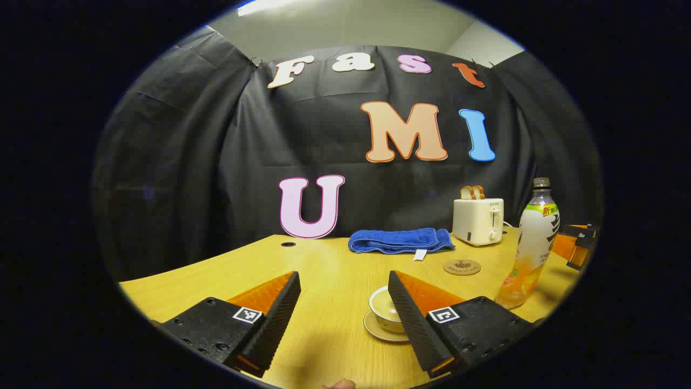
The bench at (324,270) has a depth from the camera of 353 millimetres.
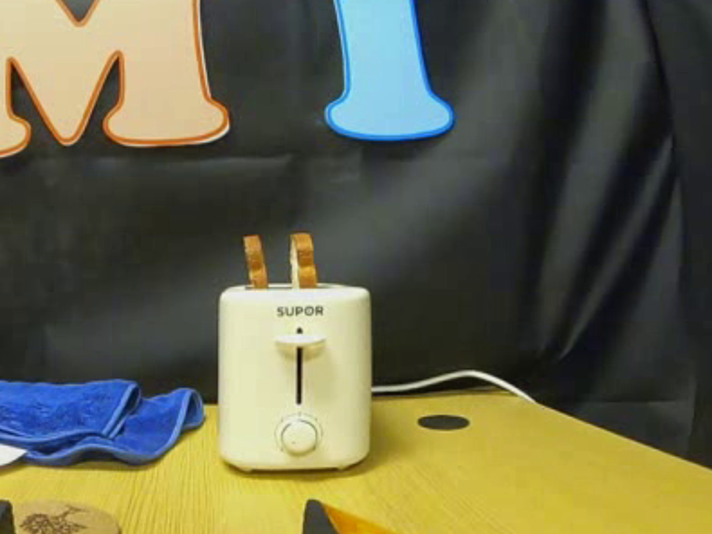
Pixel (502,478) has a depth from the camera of 461 millimetres.
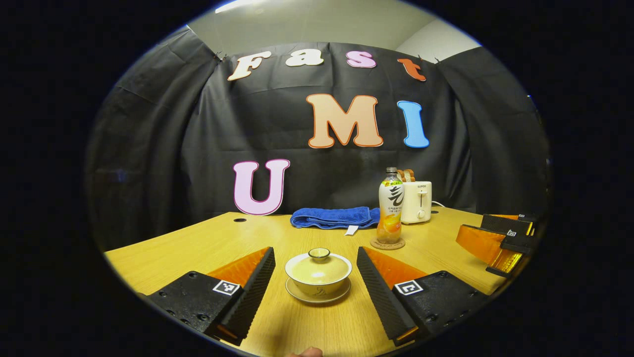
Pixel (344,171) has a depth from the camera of 683 millimetres.
